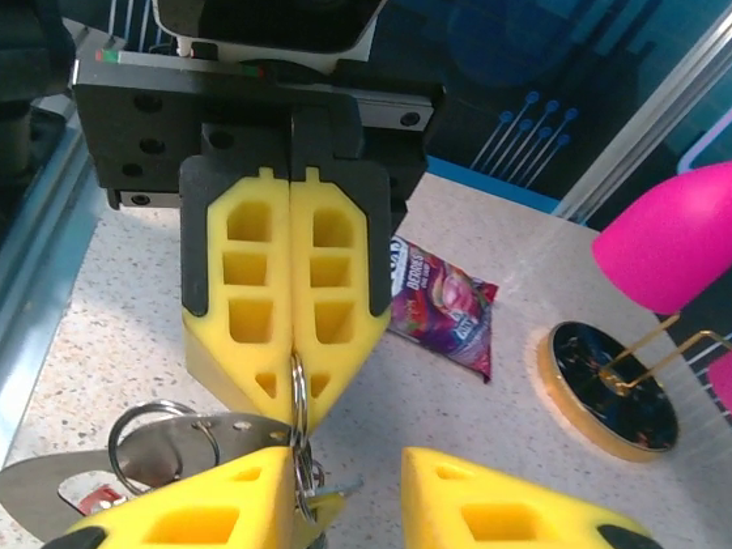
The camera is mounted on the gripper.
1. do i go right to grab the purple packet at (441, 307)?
yes
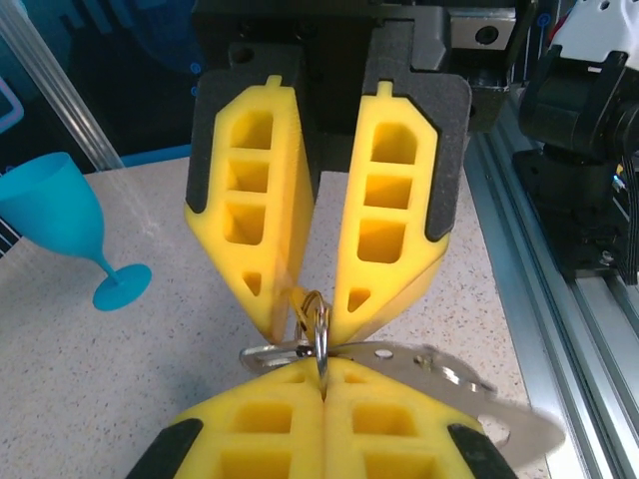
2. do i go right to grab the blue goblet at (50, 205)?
no
